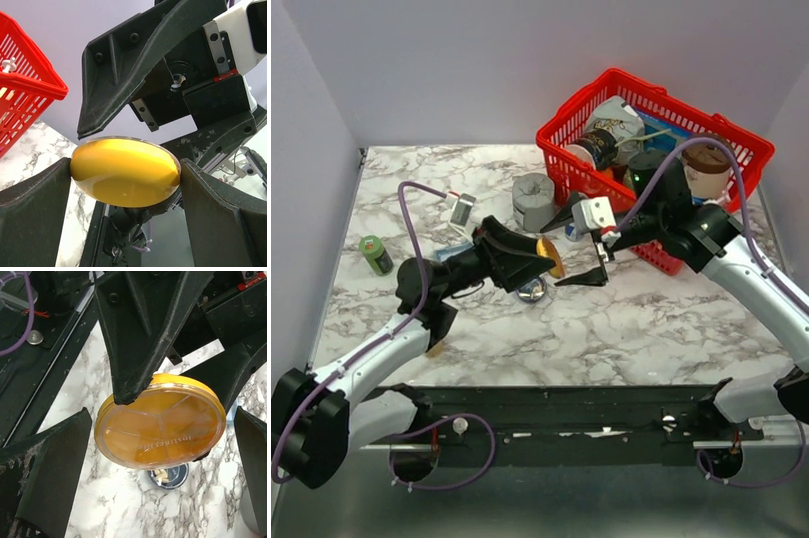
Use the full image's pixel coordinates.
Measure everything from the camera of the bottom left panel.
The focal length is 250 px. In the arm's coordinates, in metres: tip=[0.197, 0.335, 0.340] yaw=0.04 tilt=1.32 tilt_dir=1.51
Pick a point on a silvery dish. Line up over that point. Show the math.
Silvery dish: pixel (168, 475)
Spot straight below the gripper: (161, 417)
Offset right in the picture: about 0.126 m
Offset up in the picture: about -0.003 m
Picture right, in the arm's axes = (cos(yaw), sin(yaw)) = (cos(0.04), sin(0.04)) = (0.999, 0.040)
Picture up, in the arm's axes = (-sin(yaw), cos(yaw)) = (-0.040, 0.999)
Move = offset right * picture right + offset up * picture up = 0.126 * (0.999, 0.040) + (-0.003) * (-0.040, 0.999) = (0.126, 0.002) m
Goal = tip + move = (0.197, 0.335) + (0.126, 0.002) = (0.323, 0.337) m
Length of the move = sqrt(0.126^2 + 0.002^2) = 0.126 m
Lined up already (within 0.02 m)? 0.126 >= 0.02, so no
